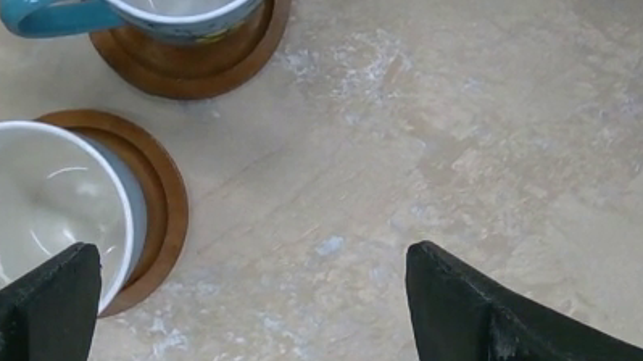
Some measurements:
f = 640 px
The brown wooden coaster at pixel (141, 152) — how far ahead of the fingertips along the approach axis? Approximately 14.0 cm.
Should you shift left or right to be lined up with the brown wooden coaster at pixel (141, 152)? Should be left.
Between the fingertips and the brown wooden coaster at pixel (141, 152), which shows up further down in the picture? The fingertips are further down in the picture.
